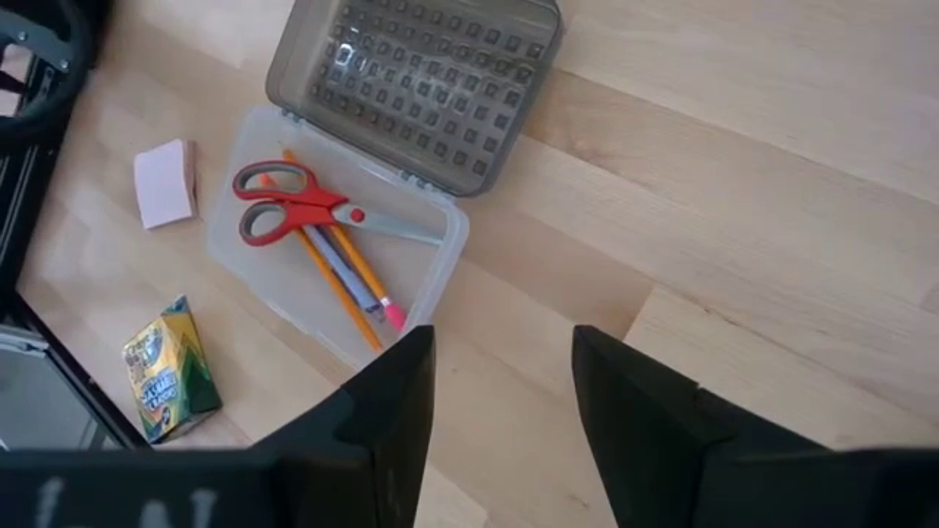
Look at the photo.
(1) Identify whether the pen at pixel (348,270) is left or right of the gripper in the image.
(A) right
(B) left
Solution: (B)
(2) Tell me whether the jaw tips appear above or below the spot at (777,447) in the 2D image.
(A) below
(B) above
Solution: (B)
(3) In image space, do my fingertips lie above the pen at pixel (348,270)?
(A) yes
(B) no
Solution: (B)
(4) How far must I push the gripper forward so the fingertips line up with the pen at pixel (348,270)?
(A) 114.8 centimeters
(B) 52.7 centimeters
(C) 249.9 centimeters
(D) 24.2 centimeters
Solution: (D)
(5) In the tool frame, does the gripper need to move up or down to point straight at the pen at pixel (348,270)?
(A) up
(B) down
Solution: (B)
